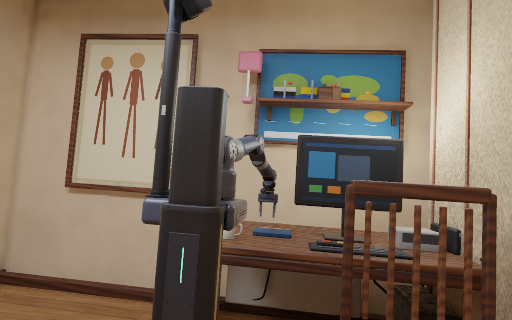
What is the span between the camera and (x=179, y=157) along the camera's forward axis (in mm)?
811

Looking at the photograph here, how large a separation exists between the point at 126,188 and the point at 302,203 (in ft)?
5.398

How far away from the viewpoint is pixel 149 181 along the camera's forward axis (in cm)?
262.5

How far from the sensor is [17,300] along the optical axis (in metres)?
2.316

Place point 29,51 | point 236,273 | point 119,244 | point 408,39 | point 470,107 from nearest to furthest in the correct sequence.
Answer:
1. point 470,107
2. point 236,273
3. point 408,39
4. point 119,244
5. point 29,51

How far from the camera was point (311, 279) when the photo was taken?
7.409ft

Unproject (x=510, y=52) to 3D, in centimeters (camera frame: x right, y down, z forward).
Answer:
(104.5, -44.2, 121.9)

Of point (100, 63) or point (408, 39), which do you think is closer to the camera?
point (408, 39)

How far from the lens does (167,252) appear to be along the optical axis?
2.554ft

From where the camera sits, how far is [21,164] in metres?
2.829

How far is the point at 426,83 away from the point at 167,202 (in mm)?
2417

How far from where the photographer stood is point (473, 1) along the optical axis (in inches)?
59.17

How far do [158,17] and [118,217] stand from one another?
6.167 ft

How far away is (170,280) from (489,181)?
1.375m

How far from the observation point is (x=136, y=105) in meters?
2.695

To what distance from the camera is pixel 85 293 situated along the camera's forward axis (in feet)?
8.230

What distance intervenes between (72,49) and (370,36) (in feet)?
9.050

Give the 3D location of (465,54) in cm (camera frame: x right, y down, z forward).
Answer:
(109.3, -55.0, 154.8)

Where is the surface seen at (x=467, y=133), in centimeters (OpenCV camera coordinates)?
(105.0, -13.2, 147.4)

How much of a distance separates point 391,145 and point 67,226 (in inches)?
110.11

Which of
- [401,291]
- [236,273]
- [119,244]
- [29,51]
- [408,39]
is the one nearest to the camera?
[401,291]

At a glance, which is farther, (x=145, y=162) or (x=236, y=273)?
(x=145, y=162)
